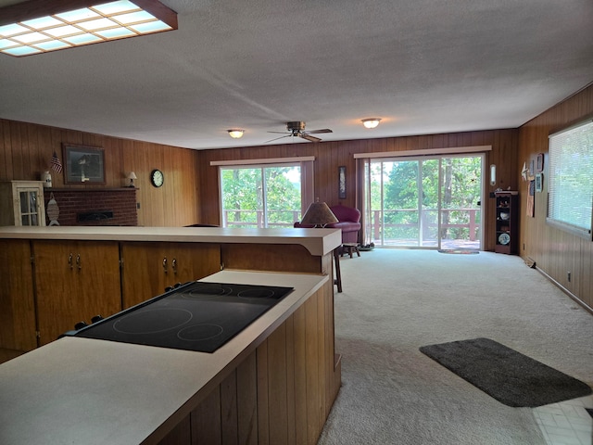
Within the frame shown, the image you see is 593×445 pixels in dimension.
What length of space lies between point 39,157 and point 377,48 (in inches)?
203

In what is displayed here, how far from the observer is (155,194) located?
25.7ft

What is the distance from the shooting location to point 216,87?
364 cm

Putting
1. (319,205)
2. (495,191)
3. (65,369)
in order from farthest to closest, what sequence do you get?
(495,191)
(319,205)
(65,369)

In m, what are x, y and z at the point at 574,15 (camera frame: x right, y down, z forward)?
(1.66, -1.23, 2.22)

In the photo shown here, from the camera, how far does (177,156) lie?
28.1 ft

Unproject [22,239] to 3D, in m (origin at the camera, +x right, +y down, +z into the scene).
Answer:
(-1.91, 0.12, 2.59)

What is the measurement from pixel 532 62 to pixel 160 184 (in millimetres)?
6914

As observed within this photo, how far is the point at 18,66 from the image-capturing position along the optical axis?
2889 mm

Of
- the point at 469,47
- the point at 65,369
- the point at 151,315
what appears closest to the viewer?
the point at 65,369

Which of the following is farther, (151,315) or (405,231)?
(405,231)

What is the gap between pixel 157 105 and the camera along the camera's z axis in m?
4.31

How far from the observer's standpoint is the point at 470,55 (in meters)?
2.86

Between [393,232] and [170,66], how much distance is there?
6014mm

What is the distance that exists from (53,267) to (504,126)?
7171 mm

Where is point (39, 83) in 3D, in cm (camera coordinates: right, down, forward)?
(-234, -126, 338)

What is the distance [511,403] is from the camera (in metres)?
2.21

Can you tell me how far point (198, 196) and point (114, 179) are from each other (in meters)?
2.75

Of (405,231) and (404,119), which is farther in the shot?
(405,231)

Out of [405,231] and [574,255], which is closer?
[574,255]

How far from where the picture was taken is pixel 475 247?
7.48 m

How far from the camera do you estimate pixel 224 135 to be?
6.93m

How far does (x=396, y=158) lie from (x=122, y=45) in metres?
6.16
